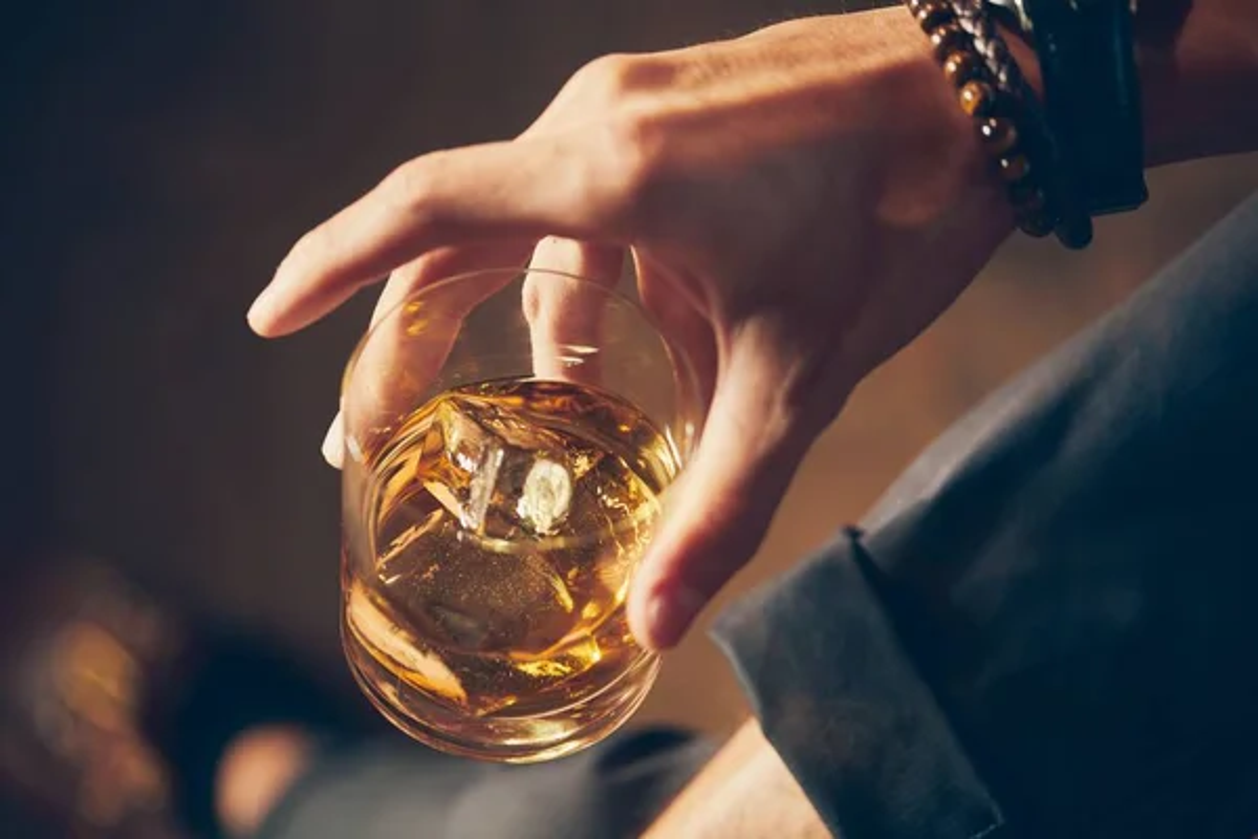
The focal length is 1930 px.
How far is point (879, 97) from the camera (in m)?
0.431
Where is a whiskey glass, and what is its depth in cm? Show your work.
Location: (506, 508)
Edge pixels: (481, 756), (531, 269)
Size in the image = sqrt((531 - 481)^2 + (756 - 269)^2) = 490 px
Physical size: about 10.5 cm
Distance = focal length * physical size / size in the image = 1930 * 10.5 / 490 = 41.4 cm
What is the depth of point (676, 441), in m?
0.421
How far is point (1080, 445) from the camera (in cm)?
42.6
